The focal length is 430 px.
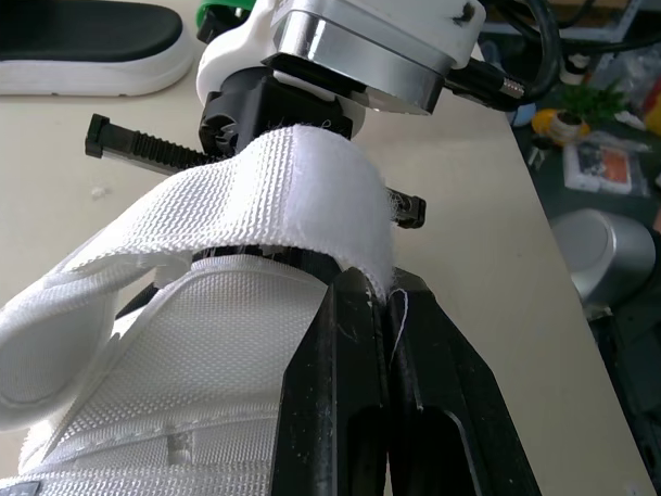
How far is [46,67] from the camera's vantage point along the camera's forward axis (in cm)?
23.8

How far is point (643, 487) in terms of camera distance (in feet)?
0.467

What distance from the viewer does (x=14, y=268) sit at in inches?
7.25

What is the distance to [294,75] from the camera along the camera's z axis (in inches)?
4.78

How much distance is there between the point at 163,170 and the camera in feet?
0.495

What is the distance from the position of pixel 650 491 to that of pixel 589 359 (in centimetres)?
4.7

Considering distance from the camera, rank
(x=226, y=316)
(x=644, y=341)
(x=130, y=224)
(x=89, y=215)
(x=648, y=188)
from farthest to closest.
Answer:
(x=648, y=188) → (x=644, y=341) → (x=89, y=215) → (x=226, y=316) → (x=130, y=224)

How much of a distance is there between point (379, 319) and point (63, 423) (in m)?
0.069

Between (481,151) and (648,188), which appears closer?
(481,151)

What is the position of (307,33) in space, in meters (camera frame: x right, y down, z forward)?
(-0.005, -0.048, 0.095)

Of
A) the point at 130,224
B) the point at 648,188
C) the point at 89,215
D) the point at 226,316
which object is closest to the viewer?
the point at 130,224

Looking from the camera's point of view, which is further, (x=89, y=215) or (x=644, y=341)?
(x=644, y=341)

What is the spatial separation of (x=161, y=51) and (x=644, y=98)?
1.337 m

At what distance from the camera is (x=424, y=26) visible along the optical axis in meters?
0.094

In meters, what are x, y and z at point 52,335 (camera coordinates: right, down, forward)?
(-0.058, 0.018, 0.088)

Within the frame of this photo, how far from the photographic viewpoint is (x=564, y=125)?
107.9 cm

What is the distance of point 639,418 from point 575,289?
0.143 metres

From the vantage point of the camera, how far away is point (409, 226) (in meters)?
0.168

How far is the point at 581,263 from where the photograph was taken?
0.332 metres

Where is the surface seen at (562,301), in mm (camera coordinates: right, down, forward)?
(103, 24, 186)

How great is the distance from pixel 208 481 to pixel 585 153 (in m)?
1.228

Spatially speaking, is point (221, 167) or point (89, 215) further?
point (89, 215)

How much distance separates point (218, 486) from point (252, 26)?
0.121 metres
